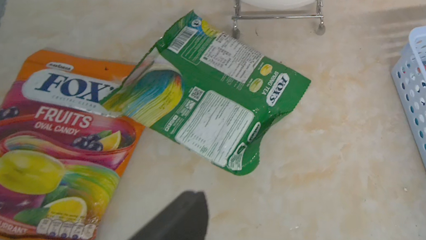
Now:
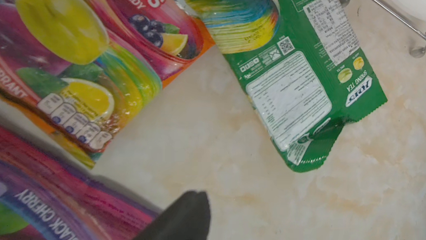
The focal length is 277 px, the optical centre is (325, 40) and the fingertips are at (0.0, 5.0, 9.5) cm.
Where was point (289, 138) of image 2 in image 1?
[224, 154]
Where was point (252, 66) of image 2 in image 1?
[174, 123]
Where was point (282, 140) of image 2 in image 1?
[219, 158]
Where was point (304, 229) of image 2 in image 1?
[281, 213]
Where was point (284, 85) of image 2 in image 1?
[206, 121]
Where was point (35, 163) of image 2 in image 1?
out of view
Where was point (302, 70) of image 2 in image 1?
[216, 102]
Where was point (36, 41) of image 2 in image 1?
[17, 193]
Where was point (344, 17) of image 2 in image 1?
[238, 45]
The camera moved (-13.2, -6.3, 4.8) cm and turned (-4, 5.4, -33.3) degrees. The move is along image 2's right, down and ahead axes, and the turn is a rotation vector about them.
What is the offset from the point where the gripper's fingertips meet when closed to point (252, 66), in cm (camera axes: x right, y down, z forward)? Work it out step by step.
Match in image 1: (174, 123)
Lens distortion: small
Without the rotation = (174, 123) rotated by (4, -5.4, 33.3) degrees = (124, -1)
Parallax in x = 124 − 252 = -128 px
Pixels from centre = 124 − 325 = -201 px
Depth = (focal length × move right − pixels from centre × move ahead) / parallax = (277 × (-13.2) − (-201) × 4.8) / (-128) = (-3656.4 − (-964.8)) / (-128) = -2691.6 / (-128) = 21.0 cm
Right of the camera = (x − centre x) × depth / focal length = (252 − 325) × 21.0 / 277 = -5.5 cm
Down from the camera = (y − centre y) × depth / focal length = (66 − 40) × 21.0 / 277 = 2.0 cm
From the fingertips = (right, down, depth) − fingertips = (-5.5, 2.0, 21.0) − (0.0, 5.0, 9.5) = (-5.5, -3.0, 11.5) cm
Between the fingers? no
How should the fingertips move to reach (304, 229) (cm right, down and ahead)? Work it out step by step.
Match in image 1: (281, 213)
Lens distortion: small
Without the rotation = (281, 213) rotated by (4, -5.4, 33.3) degrees = (174, 135)
Parallax in x = 174 − 304 = -130 px
Pixels from centre = 174 − 325 = -151 px
Depth = (focal length × move right − pixels from centre × move ahead) / parallax = (277 × (-13.2) − (-151) × 4.8) / (-130) = (-3656.4 − (-724.8)) / (-130) = -2931.6 / (-130) = 22.6 cm
Right of the camera ≈ -1.7 cm
Down from the camera ≈ 14.4 cm
From the fingertips = (right, down, depth) − fingertips = (-1.7, 14.4, 22.6) − (0.0, 5.0, 9.5) = (-1.7, 9.4, 13.1) cm
Between the fingers? no
